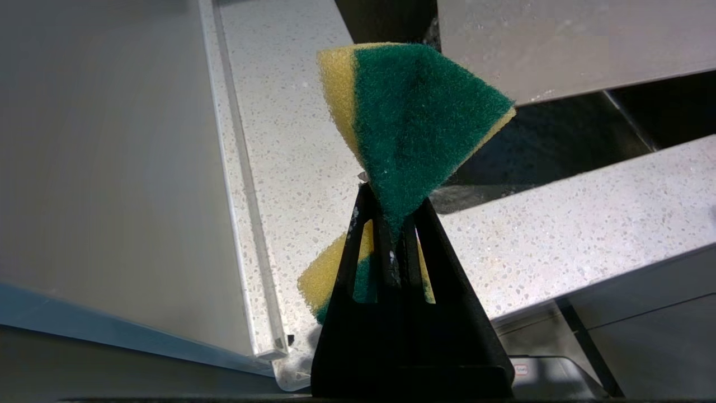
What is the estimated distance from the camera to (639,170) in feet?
1.145

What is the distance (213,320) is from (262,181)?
163 millimetres

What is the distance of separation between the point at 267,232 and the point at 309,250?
45mm

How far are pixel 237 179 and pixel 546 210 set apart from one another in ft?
0.942

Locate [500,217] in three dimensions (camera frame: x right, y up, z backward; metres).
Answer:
(0.130, -0.009, -0.333)

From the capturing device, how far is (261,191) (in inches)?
14.13

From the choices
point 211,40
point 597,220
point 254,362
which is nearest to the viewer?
point 254,362

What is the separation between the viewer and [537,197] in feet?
1.119

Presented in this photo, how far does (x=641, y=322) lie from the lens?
741 mm

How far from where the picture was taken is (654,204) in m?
0.332

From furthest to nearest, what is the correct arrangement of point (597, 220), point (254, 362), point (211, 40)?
point (211, 40) > point (597, 220) > point (254, 362)

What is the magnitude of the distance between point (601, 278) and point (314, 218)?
25.4cm

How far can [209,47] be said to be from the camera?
41.1cm

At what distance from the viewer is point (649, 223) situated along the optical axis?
1.062 feet

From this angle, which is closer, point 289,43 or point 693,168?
point 693,168

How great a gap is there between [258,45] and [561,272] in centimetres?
43.3

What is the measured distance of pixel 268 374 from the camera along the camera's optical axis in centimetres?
28.7

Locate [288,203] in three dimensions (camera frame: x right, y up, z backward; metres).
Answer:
(-0.067, 0.003, -0.350)

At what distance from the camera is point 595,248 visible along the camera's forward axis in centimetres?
31.5

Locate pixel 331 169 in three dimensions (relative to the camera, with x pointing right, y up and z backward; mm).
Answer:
(-27, 38, -366)

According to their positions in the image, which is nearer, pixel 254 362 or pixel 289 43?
pixel 254 362

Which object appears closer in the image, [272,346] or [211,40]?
[272,346]

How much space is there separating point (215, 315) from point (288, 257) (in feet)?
0.314
